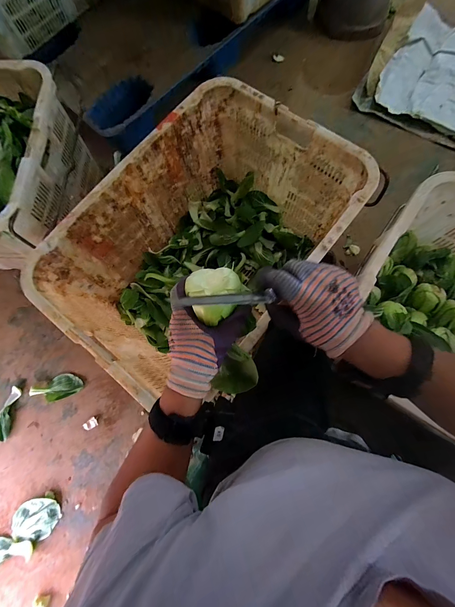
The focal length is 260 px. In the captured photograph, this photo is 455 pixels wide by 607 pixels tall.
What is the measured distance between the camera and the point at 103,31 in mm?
991

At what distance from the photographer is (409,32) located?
978 mm

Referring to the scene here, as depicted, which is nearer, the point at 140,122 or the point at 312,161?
the point at 312,161

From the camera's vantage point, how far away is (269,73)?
39.38 inches

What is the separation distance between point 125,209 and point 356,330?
1.979ft

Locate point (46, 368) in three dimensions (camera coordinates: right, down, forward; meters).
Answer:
(-0.589, 0.211, 0.834)

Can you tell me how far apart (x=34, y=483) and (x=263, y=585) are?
3.048ft

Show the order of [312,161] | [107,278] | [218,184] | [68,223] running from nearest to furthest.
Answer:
[68,223], [312,161], [107,278], [218,184]

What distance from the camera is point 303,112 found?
955 mm

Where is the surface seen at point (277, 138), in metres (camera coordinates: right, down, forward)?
(0.126, -0.414, 0.642)

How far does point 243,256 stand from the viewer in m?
0.827

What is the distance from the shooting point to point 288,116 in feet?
1.885

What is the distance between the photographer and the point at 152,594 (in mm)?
151

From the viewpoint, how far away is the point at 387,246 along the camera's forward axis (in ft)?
1.606

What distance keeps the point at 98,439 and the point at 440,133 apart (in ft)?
5.157

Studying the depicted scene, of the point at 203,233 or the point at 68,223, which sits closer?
the point at 68,223

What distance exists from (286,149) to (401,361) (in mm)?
595

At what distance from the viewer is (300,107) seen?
972 millimetres

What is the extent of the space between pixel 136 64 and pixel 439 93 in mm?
1095

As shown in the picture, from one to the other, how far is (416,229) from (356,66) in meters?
0.932

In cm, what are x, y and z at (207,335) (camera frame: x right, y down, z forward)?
(-2.3, 3.8, 30.0)

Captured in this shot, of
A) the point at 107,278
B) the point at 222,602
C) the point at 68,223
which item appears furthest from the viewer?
the point at 107,278

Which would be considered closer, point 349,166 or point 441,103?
point 349,166
